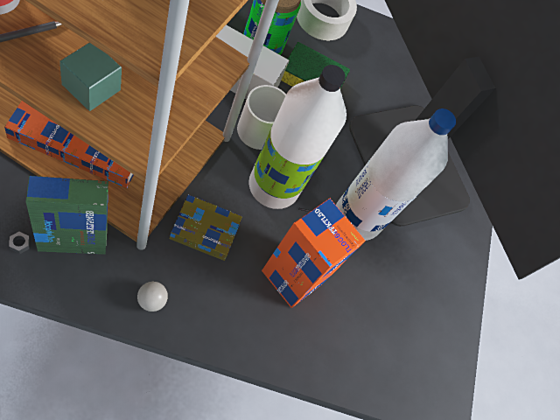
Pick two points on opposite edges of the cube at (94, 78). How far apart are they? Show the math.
Physical size ≈ 6.8 cm
Edges: (70, 55), (111, 95)
Size in pixels = √((111 − 70)² + (95 − 55)²) = 57 px
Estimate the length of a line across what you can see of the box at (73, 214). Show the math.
Physical size ≈ 9.6 cm
Edges: (29, 213), (107, 216)
Size in pixels = √((107 − 29)² + (216 − 213)²) = 78 px
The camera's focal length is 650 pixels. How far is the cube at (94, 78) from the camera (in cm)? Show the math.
Depth = focal length × physical size ÷ size in pixels = 650 × 6.8 ÷ 57 = 77.5 cm
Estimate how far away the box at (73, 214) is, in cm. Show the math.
Depth = focal length × physical size ÷ size in pixels = 650 × 9.6 ÷ 78 = 80.0 cm
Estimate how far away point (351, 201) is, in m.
1.018
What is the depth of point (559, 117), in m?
0.819
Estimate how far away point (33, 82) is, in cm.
81.1
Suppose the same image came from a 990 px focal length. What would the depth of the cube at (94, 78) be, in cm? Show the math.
Depth = focal length × physical size ÷ size in pixels = 990 × 6.8 ÷ 57 = 118.1 cm
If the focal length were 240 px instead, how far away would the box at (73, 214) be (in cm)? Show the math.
Depth = focal length × physical size ÷ size in pixels = 240 × 9.6 ÷ 78 = 29.5 cm
